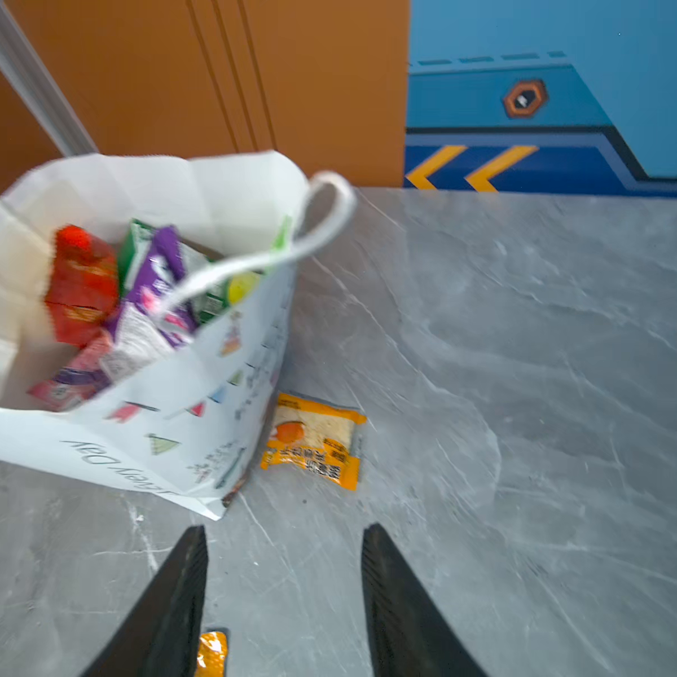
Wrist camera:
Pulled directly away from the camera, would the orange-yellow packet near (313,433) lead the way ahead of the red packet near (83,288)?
Yes.
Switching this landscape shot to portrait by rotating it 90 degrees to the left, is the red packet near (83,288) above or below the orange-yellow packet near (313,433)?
Below.
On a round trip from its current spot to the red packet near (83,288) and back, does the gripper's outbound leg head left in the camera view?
Yes.
